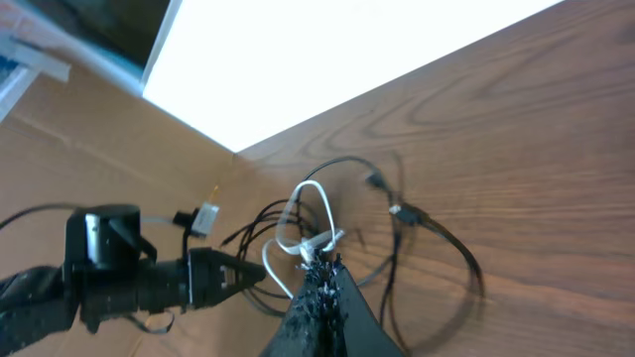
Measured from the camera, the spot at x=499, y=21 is 16 in away.
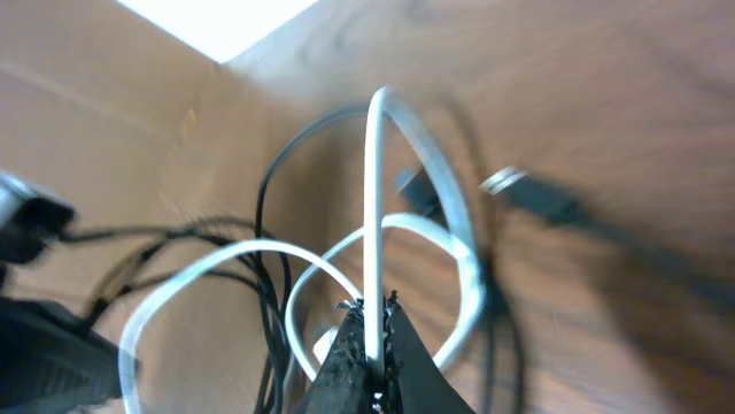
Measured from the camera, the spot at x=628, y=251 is 5 in away.
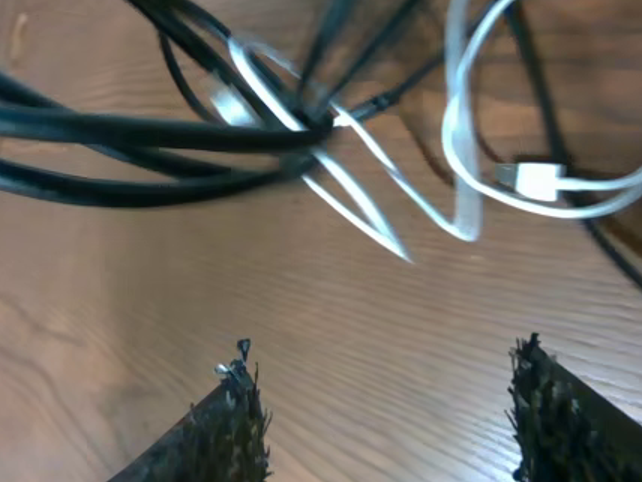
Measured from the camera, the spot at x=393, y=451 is 8 in away.
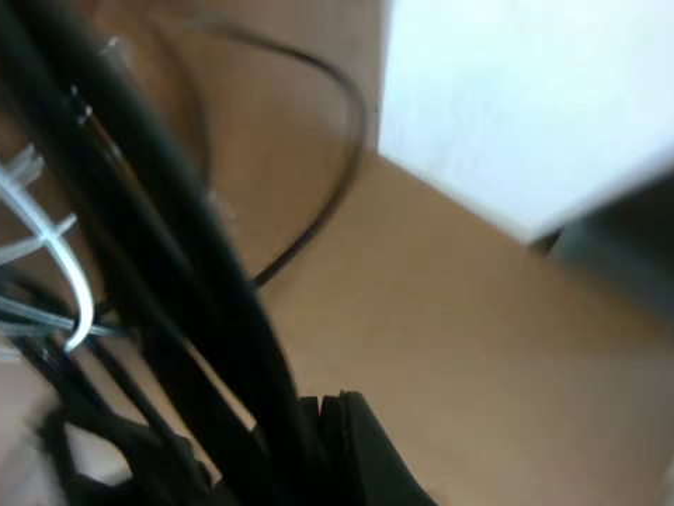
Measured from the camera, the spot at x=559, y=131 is 24 in away.
